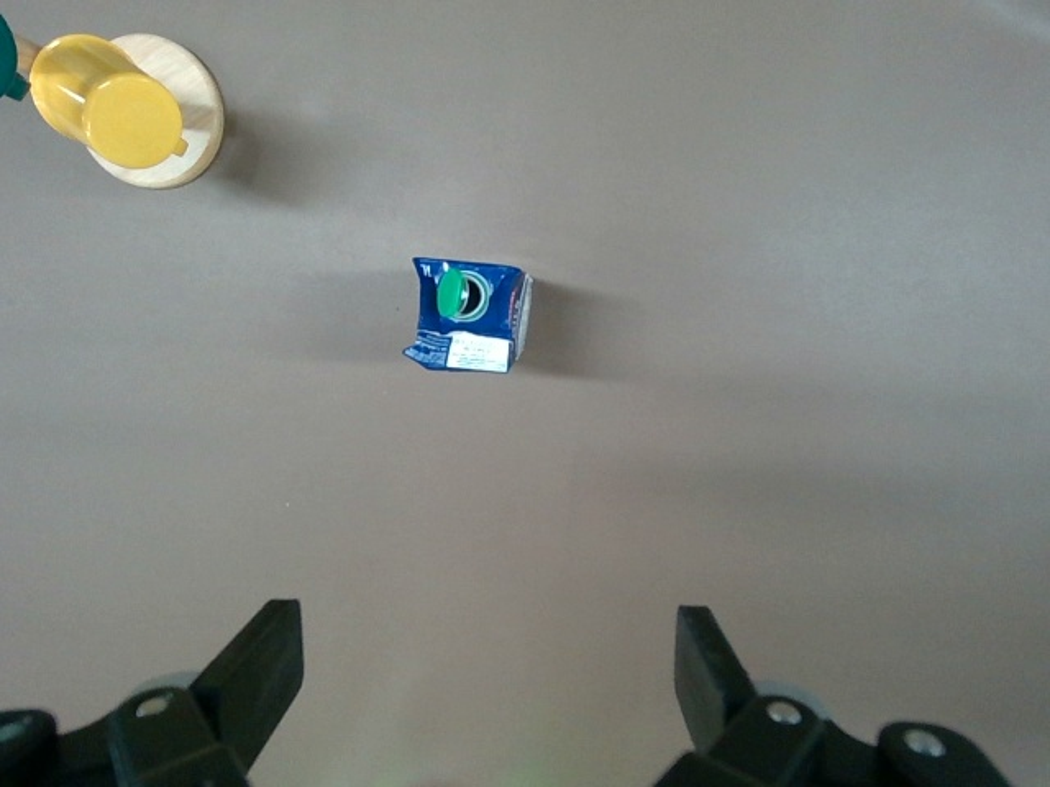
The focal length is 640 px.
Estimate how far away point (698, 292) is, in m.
0.592
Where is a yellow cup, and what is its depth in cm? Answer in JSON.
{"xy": [92, 94], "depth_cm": 41.9}
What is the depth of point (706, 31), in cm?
55.7
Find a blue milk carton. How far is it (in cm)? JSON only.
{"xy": [476, 304], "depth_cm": 41.1}
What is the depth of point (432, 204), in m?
0.585
